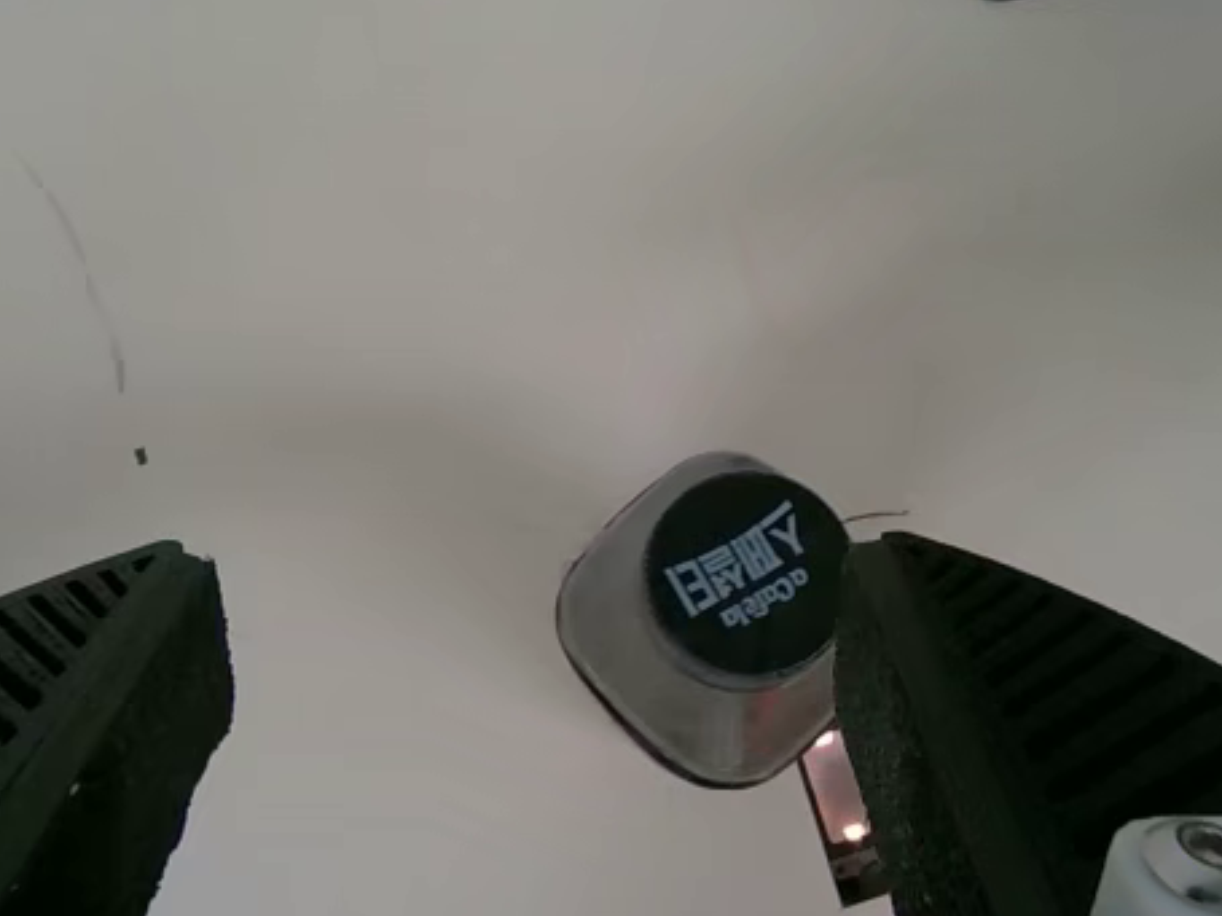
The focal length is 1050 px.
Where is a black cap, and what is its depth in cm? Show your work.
Pixel: (747, 549)
Opposite edges: (727, 670), (759, 474)
Size in the image = sqrt((759 - 727)^2 + (670 - 474)^2) = 199 px
Physical size ≈ 3.6 cm
Distance = focal length * physical size / size in the image = 1050 * 3.6 / 199 = 19.0 cm
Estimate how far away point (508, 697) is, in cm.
34.6
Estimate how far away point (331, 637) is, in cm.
35.2
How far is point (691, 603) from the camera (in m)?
0.186
